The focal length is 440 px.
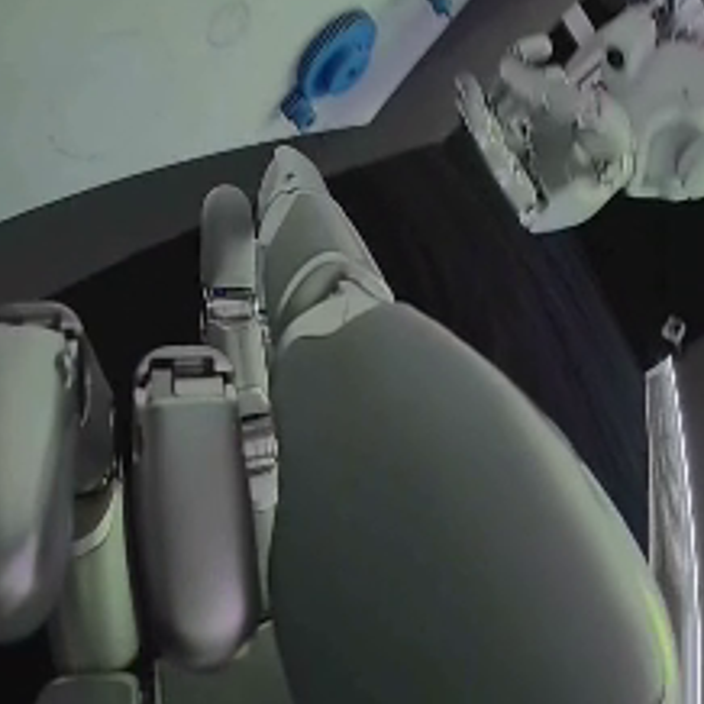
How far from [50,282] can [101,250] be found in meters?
0.040

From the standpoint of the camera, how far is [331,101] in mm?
334

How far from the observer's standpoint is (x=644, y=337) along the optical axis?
2.753m

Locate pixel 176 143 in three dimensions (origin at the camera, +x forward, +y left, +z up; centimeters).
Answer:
(23.6, 10.5, 9.8)

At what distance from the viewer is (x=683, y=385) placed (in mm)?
2496

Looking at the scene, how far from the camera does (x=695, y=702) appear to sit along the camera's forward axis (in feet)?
4.050

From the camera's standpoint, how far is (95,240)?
0.840ft

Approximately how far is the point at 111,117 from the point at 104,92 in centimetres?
1.7

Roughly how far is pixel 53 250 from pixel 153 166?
0.074 meters

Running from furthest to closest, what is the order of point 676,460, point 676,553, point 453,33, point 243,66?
1. point 676,460
2. point 676,553
3. point 453,33
4. point 243,66

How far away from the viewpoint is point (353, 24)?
9.53 inches

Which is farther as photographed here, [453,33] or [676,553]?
[676,553]

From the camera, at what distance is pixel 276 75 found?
0.812 feet

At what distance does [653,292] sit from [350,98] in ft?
10.234

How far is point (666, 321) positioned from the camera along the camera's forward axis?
2.670 meters

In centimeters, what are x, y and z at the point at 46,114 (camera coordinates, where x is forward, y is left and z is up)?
(14.8, 13.0, 8.0)

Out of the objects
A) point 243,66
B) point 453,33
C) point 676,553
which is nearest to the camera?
point 243,66

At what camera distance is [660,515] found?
202.5cm

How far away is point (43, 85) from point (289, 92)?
0.168 meters

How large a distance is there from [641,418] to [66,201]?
3.105 m

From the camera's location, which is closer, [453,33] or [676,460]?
[453,33]

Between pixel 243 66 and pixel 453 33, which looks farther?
pixel 453 33

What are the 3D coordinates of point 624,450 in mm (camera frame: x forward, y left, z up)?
(2033, -1461, -431)
